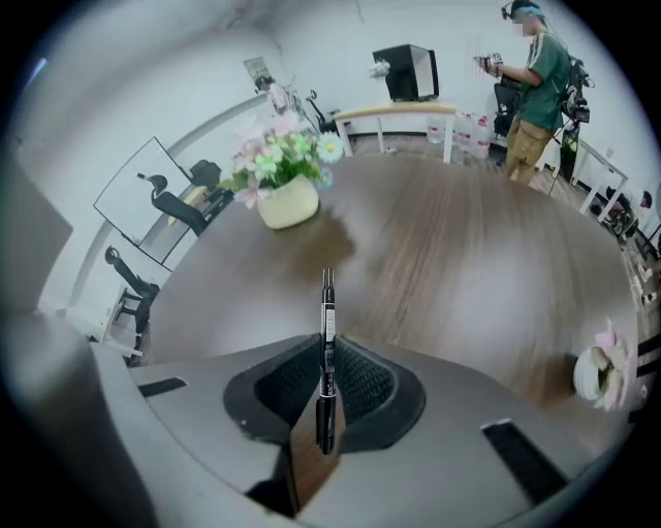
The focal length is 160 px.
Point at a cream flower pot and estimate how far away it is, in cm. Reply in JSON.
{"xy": [286, 202], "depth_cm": 27.1}
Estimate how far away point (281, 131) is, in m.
0.181
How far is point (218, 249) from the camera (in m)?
0.375
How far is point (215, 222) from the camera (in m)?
0.502
